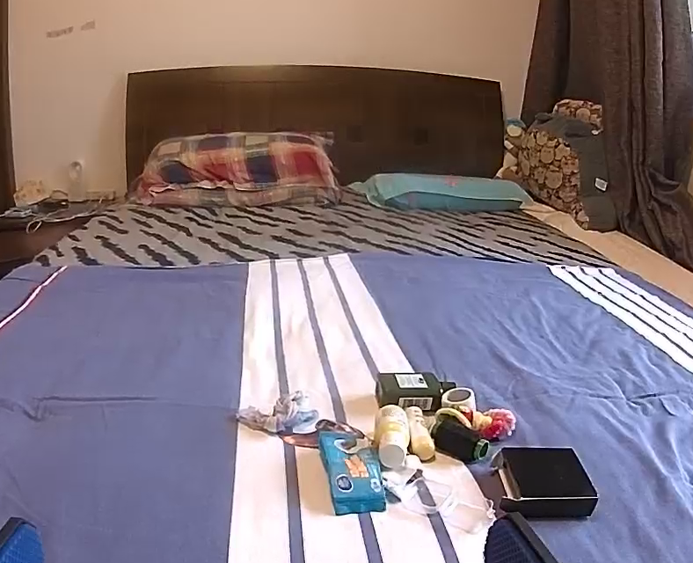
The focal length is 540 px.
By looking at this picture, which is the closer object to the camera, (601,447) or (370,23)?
(601,447)

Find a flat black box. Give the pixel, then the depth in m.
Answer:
[545,481], 0.390 m

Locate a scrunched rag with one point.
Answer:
[278,413]

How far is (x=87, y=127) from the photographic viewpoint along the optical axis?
1962 millimetres

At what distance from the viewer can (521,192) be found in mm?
1795

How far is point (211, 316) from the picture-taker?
0.774m

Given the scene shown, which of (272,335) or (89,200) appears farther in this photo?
(89,200)

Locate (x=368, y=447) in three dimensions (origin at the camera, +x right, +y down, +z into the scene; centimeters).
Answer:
(2.0, 13.6, 43.6)

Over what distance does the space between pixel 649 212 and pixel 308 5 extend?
1433 millimetres

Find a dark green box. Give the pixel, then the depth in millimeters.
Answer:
[408,385], 533 millimeters

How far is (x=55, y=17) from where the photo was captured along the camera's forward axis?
5.966 feet

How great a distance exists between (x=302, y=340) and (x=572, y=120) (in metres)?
1.575

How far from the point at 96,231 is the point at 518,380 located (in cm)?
116.7

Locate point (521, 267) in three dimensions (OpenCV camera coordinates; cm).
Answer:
(37.4, -3.8, 112.3)

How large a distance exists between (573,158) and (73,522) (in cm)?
182.6

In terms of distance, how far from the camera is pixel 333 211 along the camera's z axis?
158.7cm

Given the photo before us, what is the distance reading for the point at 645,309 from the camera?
0.944 metres

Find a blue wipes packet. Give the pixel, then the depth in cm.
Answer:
[352,478], 39.6 cm

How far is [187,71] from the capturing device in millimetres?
1921

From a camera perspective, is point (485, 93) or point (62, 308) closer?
point (62, 308)

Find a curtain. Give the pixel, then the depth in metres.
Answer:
(609, 22), 1.527 metres

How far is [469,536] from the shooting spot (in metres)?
0.353

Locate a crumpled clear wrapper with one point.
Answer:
(443, 502)
